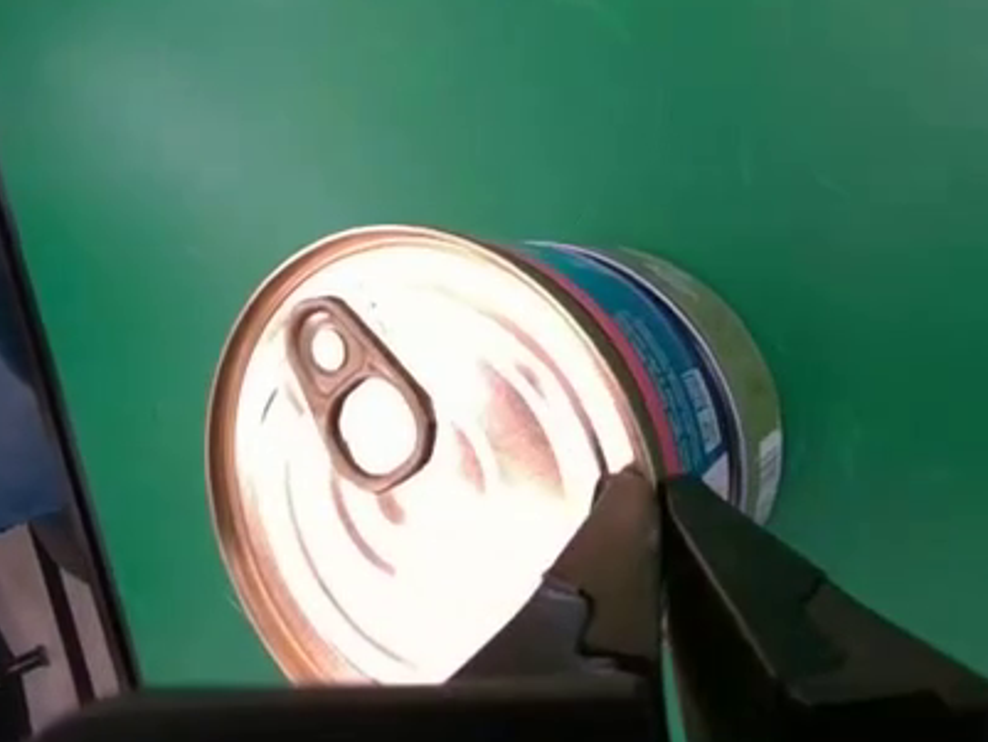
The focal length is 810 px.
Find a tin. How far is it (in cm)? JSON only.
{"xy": [459, 373], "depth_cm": 10.8}
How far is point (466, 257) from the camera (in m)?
0.107
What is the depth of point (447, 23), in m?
0.185
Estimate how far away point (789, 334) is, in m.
0.160
